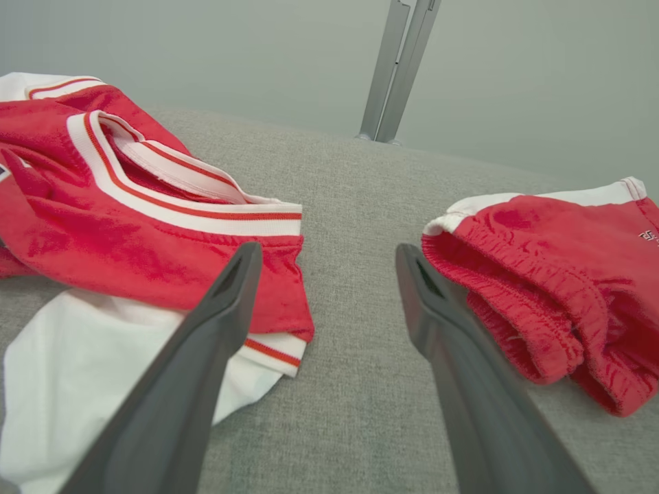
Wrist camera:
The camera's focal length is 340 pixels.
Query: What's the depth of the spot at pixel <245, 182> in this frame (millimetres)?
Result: around 254 millimetres
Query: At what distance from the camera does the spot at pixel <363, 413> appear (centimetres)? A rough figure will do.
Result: around 15 centimetres
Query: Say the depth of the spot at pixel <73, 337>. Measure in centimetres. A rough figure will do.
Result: around 13 centimetres
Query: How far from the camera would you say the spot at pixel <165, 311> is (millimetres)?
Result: around 135 millimetres
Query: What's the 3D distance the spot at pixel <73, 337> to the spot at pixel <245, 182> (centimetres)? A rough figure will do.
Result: around 16 centimetres
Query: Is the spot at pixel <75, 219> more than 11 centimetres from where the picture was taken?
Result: yes
